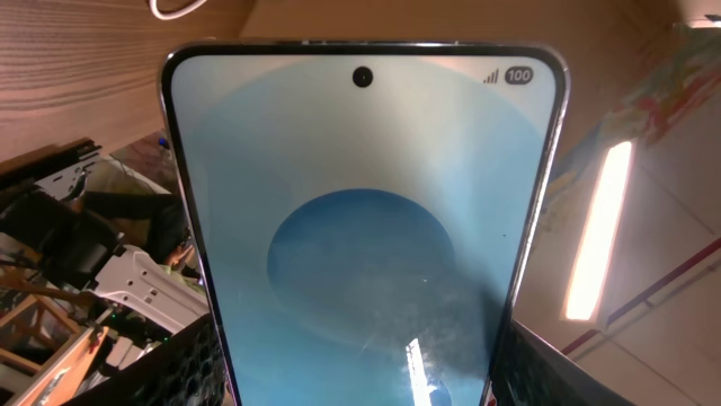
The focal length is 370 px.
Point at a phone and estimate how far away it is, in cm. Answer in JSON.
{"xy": [364, 150], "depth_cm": 6.8}
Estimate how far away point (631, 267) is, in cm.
208.1
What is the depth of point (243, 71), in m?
0.062
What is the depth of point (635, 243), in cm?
210.5
